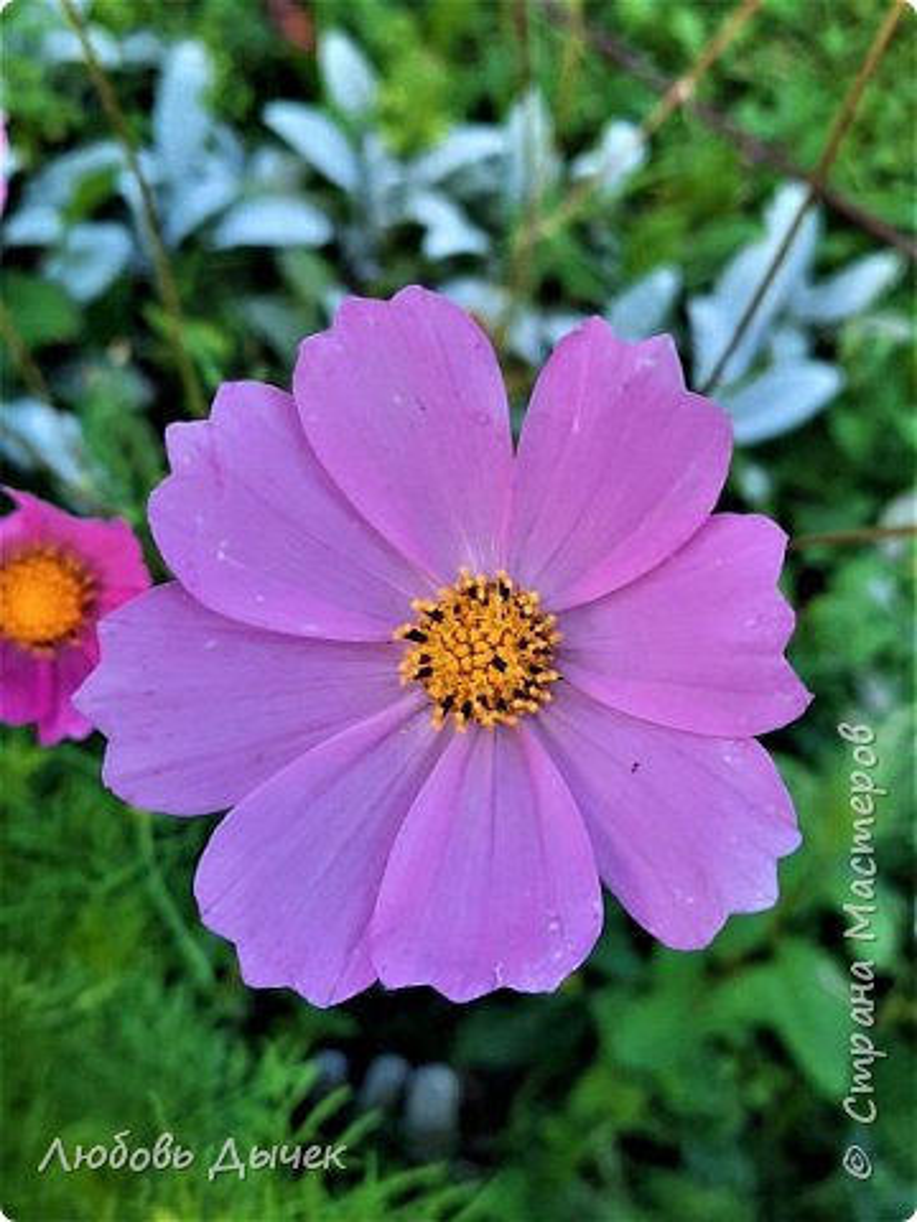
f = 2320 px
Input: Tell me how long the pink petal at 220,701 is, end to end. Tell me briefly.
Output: Looks like 3.0 centimetres.
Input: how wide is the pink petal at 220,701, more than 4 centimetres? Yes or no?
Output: no
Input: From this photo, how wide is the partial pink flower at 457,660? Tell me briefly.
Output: Somewhere near 7.3 centimetres.
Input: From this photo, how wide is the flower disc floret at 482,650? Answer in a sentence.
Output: That'd be about 1.6 centimetres.
